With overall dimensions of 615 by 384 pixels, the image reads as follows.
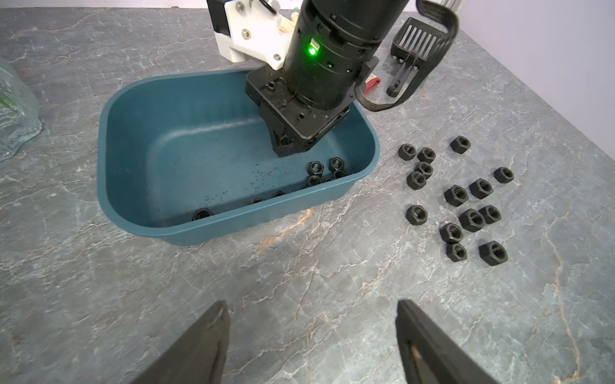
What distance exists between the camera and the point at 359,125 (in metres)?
0.249

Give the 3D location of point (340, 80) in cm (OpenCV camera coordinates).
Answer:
(2.1, -7.0, 14.8)

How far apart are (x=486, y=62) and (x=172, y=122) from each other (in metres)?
0.684

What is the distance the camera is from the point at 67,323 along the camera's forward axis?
167 millimetres

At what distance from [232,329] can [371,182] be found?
8.44 inches

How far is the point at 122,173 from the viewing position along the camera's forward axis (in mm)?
184

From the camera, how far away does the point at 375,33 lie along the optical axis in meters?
0.125

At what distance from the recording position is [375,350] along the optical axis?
193mm

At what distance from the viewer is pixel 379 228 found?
0.254 meters

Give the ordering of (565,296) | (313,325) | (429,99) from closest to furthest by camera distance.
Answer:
(313,325)
(565,296)
(429,99)

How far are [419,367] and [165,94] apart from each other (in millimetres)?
289

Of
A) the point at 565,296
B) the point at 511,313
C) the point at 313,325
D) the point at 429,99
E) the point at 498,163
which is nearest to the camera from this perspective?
the point at 313,325

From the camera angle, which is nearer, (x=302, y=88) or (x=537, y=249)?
(x=302, y=88)

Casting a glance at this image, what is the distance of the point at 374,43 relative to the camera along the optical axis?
0.132 m

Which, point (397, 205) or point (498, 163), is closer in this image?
point (397, 205)

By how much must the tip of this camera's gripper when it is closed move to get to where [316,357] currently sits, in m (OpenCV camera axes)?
(0.005, 0.084, 0.089)

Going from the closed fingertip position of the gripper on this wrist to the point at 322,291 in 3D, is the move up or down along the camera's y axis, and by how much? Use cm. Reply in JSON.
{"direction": "down", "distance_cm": 4.3}

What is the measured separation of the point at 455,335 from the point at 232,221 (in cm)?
23.5

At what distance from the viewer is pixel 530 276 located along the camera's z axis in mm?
257

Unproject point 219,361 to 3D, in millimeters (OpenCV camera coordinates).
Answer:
(-36, 64, 85)

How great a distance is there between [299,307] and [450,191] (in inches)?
9.27

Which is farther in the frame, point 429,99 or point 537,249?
point 429,99

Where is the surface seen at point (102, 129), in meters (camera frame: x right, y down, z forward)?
(-0.171, -0.046, 0.177)

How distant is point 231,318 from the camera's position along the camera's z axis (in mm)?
187

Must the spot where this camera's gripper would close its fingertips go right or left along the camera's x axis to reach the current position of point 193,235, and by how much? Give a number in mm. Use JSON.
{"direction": "left", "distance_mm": 92}

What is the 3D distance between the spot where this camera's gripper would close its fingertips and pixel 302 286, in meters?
0.120

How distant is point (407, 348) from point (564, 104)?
66.1 centimetres
